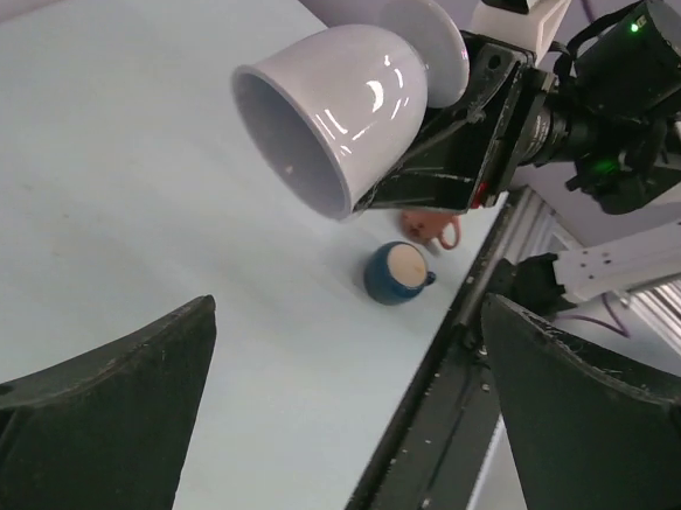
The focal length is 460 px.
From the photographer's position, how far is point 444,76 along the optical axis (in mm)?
231

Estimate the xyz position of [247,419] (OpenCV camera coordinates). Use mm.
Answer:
(-104, 184, 514)

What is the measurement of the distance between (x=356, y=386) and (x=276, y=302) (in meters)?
0.149

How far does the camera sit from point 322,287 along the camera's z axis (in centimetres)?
62.2

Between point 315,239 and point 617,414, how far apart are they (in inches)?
23.01

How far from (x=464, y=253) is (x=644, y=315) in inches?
17.94

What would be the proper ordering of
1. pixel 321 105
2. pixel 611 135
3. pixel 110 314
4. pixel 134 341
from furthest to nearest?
pixel 110 314
pixel 611 135
pixel 321 105
pixel 134 341

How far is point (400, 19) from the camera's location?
224 mm

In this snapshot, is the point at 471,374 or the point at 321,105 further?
the point at 471,374

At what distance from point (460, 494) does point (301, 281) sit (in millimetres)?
345

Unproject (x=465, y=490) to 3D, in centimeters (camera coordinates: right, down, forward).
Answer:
(16.3, 30.8, 59.1)

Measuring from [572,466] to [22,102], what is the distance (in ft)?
2.182

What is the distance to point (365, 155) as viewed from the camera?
8.30 inches

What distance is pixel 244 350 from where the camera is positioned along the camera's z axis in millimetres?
544

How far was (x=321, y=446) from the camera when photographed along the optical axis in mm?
538

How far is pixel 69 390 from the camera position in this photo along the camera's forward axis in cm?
7.6

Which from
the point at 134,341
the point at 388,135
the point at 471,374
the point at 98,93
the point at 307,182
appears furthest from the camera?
the point at 471,374

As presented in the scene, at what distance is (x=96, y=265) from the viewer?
0.510 metres

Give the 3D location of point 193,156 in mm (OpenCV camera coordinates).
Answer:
(-198, -132, 616)

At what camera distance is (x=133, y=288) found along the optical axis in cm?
51.8

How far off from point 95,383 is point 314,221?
582 mm

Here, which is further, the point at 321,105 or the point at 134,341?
the point at 321,105

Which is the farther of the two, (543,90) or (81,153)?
(81,153)
